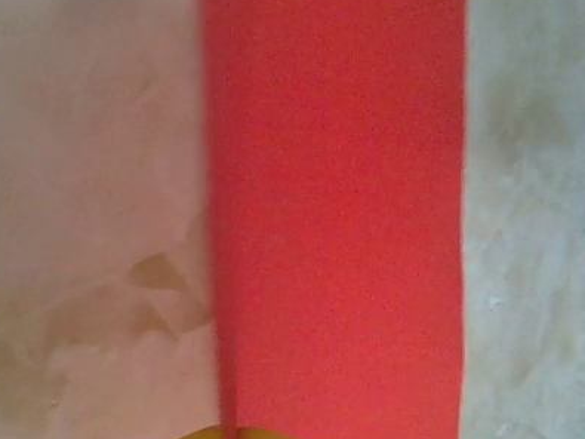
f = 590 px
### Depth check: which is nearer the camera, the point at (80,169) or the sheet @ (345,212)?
The point at (80,169).

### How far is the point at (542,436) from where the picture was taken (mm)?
328 mm.

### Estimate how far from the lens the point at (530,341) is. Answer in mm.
294 mm.

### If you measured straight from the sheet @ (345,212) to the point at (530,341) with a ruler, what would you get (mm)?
176 mm.

